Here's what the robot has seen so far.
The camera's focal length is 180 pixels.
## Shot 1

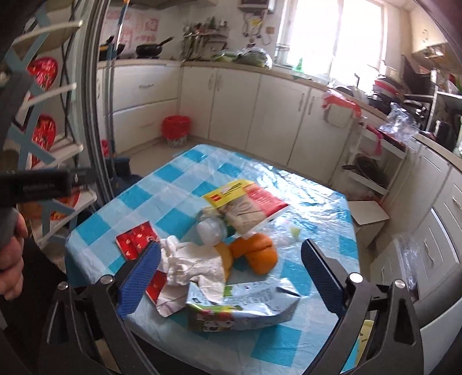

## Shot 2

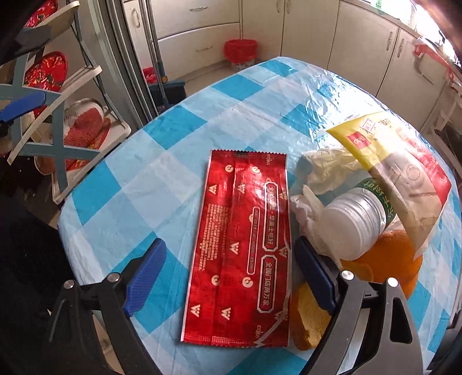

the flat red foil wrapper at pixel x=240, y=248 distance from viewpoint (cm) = 11.5
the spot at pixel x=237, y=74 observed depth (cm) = 24.0
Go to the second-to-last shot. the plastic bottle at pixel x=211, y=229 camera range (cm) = 25.0
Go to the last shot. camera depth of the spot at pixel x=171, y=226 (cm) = 12.5
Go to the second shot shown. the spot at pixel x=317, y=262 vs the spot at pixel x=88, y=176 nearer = spot at pixel x=317, y=262
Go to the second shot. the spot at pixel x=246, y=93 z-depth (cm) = 21.2
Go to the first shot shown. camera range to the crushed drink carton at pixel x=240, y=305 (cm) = 15.7
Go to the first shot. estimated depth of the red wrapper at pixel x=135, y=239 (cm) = 24.6
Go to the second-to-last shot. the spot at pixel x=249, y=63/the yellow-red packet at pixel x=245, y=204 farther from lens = spot at pixel x=249, y=63
